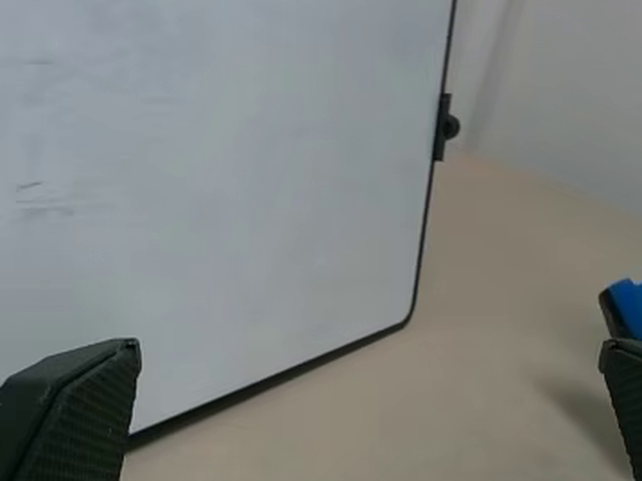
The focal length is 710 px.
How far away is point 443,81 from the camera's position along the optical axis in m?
0.30

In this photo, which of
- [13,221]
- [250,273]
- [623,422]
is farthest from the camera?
[250,273]

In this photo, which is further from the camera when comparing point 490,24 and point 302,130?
point 490,24

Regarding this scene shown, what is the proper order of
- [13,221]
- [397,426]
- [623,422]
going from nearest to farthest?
[623,422], [13,221], [397,426]

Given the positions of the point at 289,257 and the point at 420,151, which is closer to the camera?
the point at 289,257

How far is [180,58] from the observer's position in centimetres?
19.2

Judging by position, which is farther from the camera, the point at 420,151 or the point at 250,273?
the point at 420,151

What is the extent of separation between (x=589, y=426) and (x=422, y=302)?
0.11 metres

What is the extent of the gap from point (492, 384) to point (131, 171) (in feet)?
0.60

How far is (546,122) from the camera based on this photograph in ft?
2.63

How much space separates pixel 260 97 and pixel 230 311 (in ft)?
0.22

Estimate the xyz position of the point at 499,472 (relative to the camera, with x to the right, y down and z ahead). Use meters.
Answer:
(0.062, 0.081, 0.241)

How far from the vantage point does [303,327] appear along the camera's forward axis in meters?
0.26

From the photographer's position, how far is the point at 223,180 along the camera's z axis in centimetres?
21.4

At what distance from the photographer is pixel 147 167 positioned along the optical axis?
191 mm

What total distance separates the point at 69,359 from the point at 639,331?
0.23 m

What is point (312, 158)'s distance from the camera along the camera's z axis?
0.25 metres

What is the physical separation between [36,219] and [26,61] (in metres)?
0.04

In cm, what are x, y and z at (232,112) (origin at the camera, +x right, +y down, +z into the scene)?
(-2.6, -3.7, 21.1)

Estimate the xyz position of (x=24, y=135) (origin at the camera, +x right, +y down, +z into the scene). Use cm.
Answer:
(-6.7, -2.4, 16.0)

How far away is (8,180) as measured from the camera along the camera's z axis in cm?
15.9

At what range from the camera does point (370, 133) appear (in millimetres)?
270
